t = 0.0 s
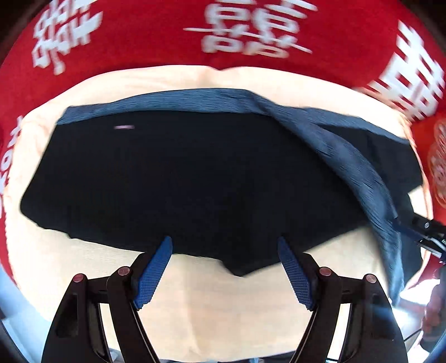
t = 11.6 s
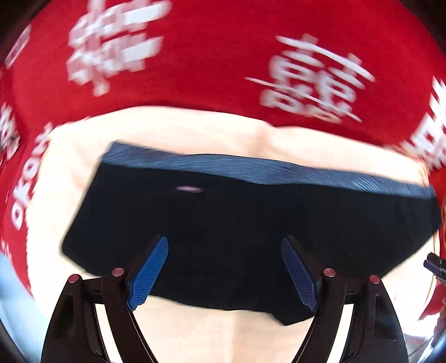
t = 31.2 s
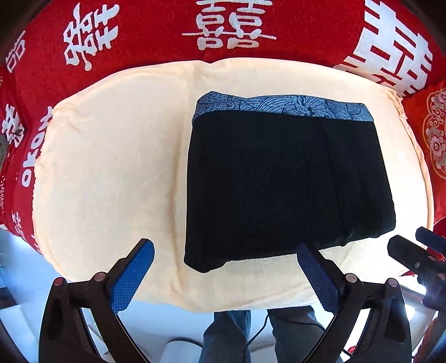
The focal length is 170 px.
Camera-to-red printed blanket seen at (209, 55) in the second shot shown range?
17.5 cm
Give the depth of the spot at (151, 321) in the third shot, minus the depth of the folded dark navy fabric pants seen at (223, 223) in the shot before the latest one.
46.6 cm
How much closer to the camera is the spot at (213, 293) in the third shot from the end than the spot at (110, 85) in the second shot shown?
3.4 cm
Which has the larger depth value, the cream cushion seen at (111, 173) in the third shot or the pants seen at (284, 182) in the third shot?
the cream cushion
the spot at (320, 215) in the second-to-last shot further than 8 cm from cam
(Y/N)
Y
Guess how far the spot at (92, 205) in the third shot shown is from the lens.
25.0 cm
